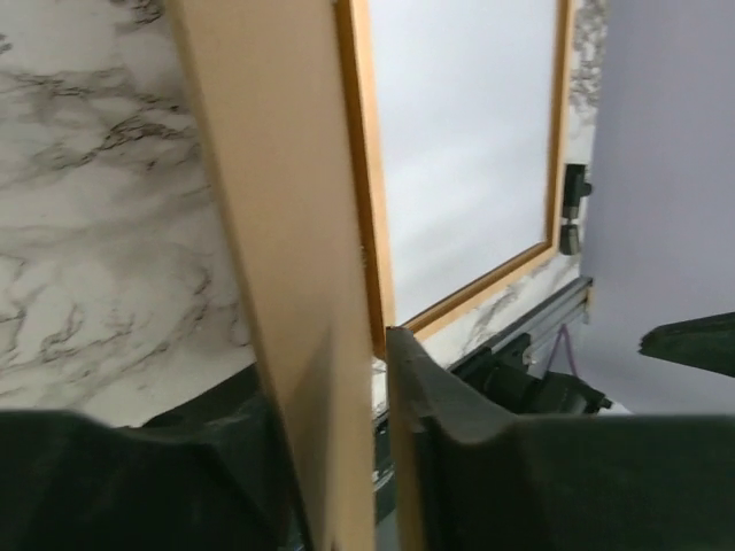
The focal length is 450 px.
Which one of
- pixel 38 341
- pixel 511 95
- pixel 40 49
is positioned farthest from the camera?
pixel 511 95

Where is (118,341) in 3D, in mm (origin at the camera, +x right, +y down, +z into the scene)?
(-156, 37, 276)

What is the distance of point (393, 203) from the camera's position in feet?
1.342

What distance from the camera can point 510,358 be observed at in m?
0.632

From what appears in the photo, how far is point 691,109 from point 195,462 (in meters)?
0.737

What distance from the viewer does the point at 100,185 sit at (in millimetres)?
249

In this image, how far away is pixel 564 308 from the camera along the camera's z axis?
0.740 meters

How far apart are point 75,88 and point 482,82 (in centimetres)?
36.2

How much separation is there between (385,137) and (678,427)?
374mm

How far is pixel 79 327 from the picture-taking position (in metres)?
0.260

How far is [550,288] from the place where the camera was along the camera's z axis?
69.2cm

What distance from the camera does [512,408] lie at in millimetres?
562

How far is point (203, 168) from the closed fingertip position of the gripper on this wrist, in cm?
19.2

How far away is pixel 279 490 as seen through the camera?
0.111 metres

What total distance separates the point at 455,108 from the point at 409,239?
0.441 ft

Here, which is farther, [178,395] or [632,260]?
[632,260]

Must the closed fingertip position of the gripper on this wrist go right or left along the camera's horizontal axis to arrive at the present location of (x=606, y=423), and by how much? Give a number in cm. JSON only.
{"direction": "right", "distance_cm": 2.4}

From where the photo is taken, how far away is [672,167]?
2.050 feet

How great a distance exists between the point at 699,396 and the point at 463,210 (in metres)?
0.553

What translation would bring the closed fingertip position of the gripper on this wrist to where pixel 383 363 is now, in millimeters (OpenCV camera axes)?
(19, 65, 310)

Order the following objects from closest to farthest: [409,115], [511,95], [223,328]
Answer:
[223,328] < [409,115] < [511,95]

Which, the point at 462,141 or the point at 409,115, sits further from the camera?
the point at 462,141

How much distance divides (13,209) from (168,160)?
0.270 feet

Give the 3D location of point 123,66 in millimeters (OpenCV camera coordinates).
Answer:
(-134, -117, 242)

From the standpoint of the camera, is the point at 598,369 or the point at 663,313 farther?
the point at 598,369

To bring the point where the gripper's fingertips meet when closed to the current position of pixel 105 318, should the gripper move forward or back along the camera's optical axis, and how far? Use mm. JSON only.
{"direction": "forward", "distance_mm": 118}

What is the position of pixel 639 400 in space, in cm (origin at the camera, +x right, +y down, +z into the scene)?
(47.7, 21.2, 79.1)
